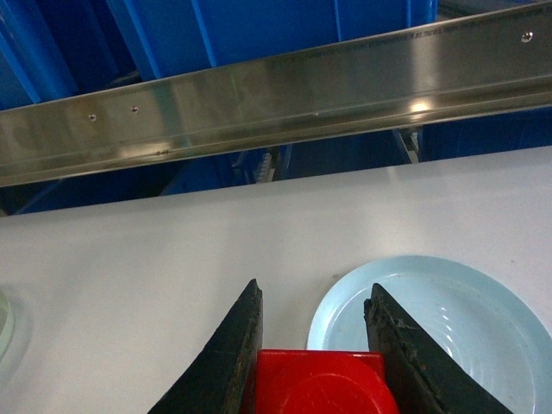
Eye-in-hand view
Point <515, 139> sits 61.6 cm from the camera.
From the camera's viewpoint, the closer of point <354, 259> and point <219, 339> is point <219, 339>.
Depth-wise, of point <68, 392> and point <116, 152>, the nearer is point <68, 392>.
